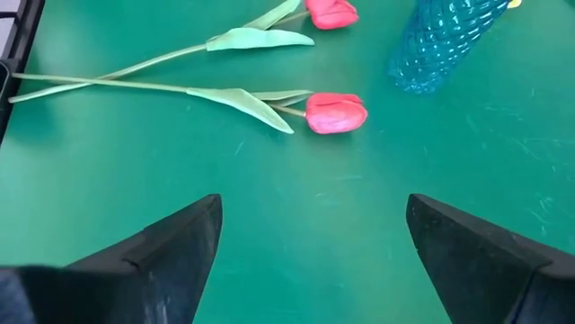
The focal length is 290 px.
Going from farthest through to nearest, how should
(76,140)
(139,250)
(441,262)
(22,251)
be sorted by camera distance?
(76,140) > (22,251) > (441,262) > (139,250)

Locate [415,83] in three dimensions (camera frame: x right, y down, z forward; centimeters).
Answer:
(11.6, -6.9, 25.8)

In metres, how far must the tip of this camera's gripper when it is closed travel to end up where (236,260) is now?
0.13

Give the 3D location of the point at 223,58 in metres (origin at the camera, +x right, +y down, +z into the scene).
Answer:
(-0.060, -0.097, 0.279)

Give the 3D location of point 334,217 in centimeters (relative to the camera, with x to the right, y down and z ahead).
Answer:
(3.8, 4.4, 22.7)

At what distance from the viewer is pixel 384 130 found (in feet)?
0.84

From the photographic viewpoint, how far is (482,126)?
0.26 metres

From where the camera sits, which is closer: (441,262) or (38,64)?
(441,262)

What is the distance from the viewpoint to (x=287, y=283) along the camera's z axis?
8.25 inches

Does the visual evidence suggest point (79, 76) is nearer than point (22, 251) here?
No

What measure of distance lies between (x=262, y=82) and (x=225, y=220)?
0.13 meters

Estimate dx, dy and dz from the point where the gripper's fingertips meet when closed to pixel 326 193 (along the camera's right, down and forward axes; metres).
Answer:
(0.022, 0.008, 0.124)

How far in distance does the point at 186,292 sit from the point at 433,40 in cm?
23.4

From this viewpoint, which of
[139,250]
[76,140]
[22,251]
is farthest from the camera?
[76,140]

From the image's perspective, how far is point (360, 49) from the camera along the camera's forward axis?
0.29 metres

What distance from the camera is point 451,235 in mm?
84

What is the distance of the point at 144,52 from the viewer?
0.28 m

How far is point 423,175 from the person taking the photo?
0.24m

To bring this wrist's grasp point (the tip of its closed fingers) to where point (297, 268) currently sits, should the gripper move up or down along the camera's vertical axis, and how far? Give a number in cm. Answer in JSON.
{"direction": "down", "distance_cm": 6.1}

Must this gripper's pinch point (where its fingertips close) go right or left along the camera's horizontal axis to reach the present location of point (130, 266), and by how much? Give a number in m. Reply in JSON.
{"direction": "left", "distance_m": 0.042}

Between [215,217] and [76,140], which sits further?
[76,140]

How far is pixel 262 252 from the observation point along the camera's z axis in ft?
0.71

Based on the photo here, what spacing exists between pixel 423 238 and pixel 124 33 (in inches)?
12.65

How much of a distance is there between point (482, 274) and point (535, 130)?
0.854 ft

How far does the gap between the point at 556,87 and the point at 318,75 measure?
228mm

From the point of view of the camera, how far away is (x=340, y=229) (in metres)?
0.22

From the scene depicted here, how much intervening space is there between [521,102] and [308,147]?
206mm
